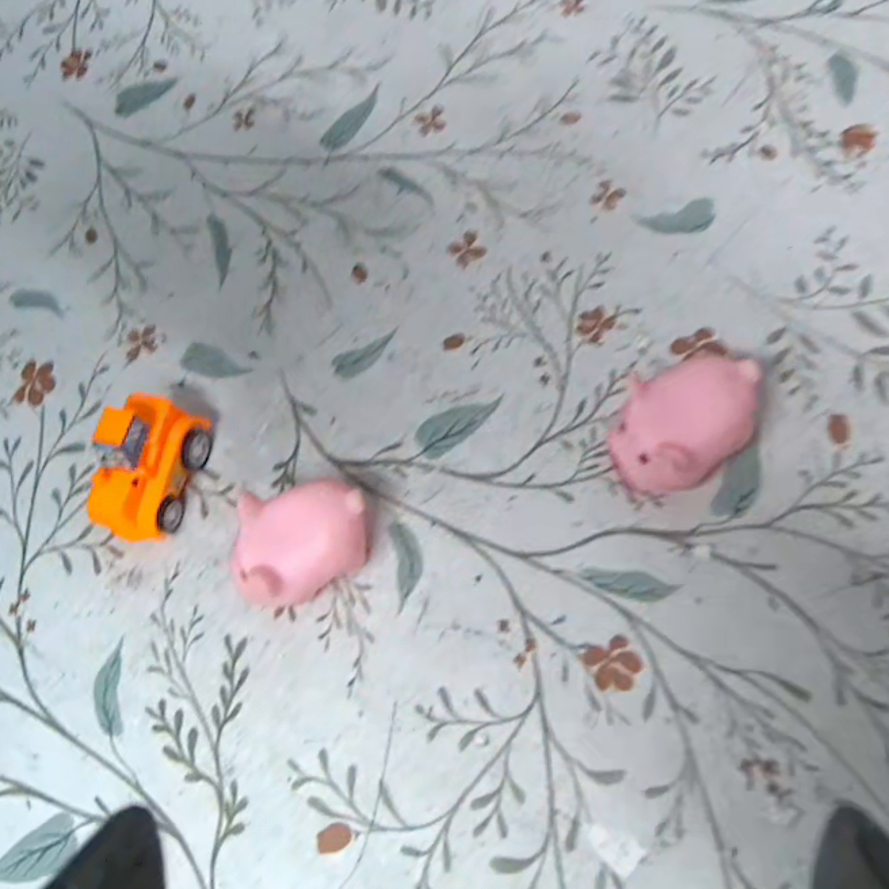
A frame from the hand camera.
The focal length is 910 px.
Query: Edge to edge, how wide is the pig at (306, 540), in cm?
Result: 4.1 cm
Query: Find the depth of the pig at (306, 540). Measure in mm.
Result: 276 mm
